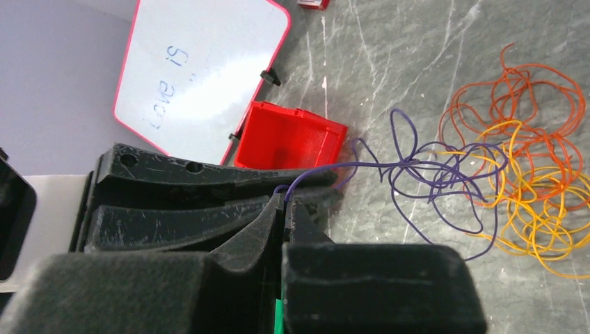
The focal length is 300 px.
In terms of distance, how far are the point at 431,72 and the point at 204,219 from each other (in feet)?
1.16

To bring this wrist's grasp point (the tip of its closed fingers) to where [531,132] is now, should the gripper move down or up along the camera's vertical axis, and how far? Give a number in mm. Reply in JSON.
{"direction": "up", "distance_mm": 52}

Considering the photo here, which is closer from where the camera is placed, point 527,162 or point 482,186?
point 527,162

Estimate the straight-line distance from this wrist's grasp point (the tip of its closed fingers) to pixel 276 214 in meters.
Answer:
0.03

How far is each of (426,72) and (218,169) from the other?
33.0cm

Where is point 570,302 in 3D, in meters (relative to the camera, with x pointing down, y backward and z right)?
(0.123, -0.269, 0.243)

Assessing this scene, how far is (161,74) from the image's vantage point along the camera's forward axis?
2.108ft

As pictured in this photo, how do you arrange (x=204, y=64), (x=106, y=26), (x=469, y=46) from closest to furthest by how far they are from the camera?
(x=469, y=46) < (x=204, y=64) < (x=106, y=26)

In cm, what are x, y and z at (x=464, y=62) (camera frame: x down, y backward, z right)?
(-12.3, -36.0, 19.7)

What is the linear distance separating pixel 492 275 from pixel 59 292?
0.38m

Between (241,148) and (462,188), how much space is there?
351 millimetres

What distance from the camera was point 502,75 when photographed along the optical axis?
32.9cm

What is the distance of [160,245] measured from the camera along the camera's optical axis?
13.7 cm

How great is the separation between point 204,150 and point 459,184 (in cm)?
53.1

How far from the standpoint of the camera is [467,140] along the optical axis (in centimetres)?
34.7

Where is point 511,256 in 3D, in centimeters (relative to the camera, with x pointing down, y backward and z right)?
(9.2, -30.3, 21.5)

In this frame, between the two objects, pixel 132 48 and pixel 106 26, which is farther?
pixel 106 26

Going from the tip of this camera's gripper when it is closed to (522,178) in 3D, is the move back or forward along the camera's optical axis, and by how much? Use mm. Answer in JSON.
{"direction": "forward", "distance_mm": 154}

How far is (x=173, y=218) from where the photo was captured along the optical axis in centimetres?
14.6

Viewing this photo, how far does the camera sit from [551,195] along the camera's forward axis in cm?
28.6

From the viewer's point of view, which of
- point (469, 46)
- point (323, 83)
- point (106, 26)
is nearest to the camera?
point (469, 46)

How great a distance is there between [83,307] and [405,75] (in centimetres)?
43.9

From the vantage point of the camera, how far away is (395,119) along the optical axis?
0.42 m

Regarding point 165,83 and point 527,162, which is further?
point 165,83

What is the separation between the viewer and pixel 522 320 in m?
0.29

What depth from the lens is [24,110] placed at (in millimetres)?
636

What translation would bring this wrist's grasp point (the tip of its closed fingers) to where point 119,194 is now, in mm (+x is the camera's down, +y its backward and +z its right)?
(-4, -2, -86)
